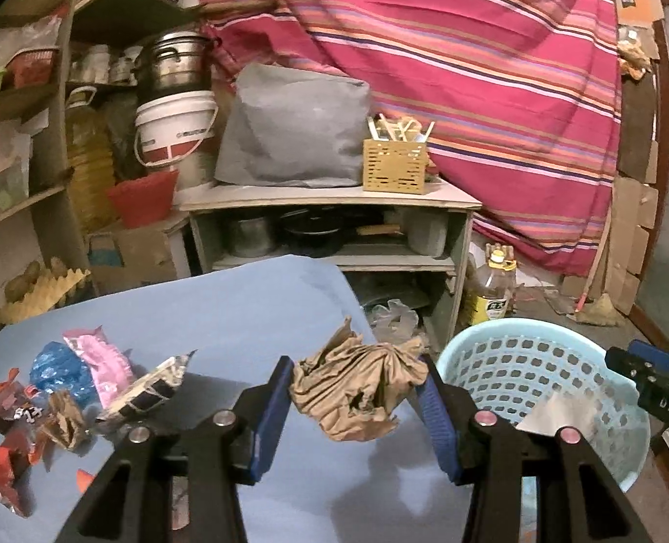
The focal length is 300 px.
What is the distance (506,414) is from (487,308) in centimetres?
68.9

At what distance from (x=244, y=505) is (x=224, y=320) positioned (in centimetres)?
23.9

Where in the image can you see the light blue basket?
(538, 352)

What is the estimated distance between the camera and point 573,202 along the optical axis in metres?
0.991

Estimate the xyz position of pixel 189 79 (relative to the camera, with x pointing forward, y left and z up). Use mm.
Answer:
(730, 471, 615)

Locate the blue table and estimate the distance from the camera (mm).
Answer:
(255, 304), 394 mm

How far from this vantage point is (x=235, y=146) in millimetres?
846

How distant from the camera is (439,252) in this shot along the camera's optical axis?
31.46 inches

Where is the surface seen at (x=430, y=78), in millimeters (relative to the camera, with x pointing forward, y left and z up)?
(833, -317, 665)

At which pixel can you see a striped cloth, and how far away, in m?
[450,61], 0.806 m

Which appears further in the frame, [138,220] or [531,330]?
[138,220]

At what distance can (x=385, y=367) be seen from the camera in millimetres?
106

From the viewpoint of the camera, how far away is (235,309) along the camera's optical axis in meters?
0.386

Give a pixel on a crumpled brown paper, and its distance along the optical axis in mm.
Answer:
(357, 391), 99 mm

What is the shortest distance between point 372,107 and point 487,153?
0.509 metres

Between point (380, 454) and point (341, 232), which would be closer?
point (380, 454)

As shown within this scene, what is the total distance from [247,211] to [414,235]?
0.497 m

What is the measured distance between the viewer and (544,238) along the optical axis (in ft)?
3.543

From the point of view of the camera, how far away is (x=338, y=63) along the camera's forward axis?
0.859 meters

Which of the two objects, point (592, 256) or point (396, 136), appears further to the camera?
point (592, 256)

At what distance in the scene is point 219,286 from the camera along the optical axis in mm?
437
